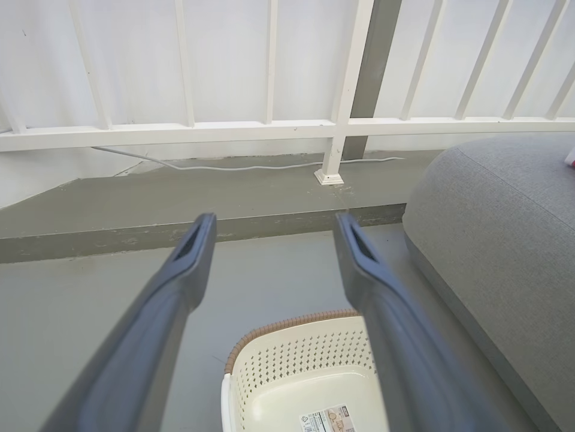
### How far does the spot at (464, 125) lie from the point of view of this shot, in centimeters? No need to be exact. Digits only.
88

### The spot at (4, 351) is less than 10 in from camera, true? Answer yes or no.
No.

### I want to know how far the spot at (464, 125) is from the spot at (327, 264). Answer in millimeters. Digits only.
586

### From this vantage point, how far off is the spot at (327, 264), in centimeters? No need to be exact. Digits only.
72

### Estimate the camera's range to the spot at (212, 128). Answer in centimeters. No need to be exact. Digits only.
69

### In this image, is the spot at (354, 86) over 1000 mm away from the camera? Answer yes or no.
No.

